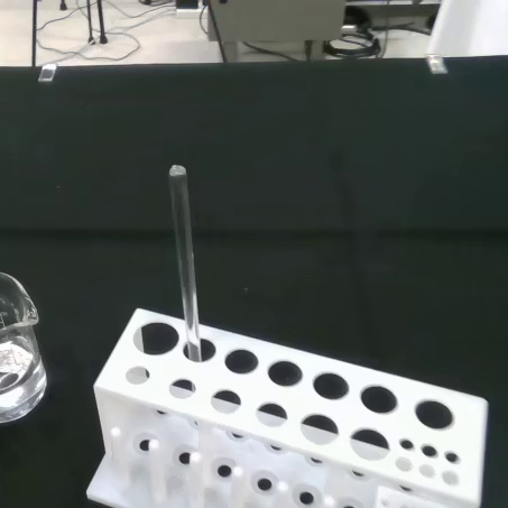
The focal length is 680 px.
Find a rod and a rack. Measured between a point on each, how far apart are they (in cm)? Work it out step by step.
Rod: pixel (185, 264), depth ≈ 37.6 cm
Rack: pixel (287, 439), depth ≈ 39.6 cm
Gap in the image plane ≈ 11.7 cm
Depth gap = 39.6 - 37.6 = 2.0 cm
Distance = √(gap in the image plane² + depth gap²) = √(11.7² + 2.0²) = 11.9 cm
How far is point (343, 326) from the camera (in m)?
0.57
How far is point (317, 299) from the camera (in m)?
0.59
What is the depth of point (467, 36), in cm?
177.0
